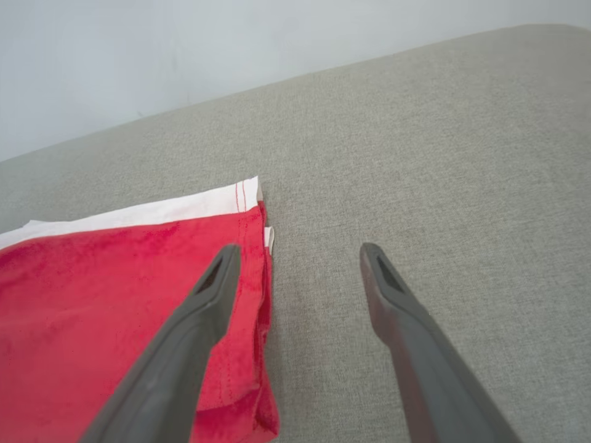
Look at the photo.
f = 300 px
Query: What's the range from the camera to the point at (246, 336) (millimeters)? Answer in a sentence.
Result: From where the picture was taken, the point at (246, 336) is about 148 millimeters away.
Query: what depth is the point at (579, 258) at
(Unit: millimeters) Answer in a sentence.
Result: The z-distance from the camera to the point at (579, 258) is 160 millimeters.
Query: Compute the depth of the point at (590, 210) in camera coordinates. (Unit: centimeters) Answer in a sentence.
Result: The point at (590, 210) lies at roughly 17.4 centimeters from the camera.
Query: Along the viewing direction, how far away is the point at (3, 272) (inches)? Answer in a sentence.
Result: The range from the camera to the point at (3, 272) is 8.2 inches.
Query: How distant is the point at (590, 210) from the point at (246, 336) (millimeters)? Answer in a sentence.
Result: The point at (246, 336) and the point at (590, 210) are 218 millimeters apart.
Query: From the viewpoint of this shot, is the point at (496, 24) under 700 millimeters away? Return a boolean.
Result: True
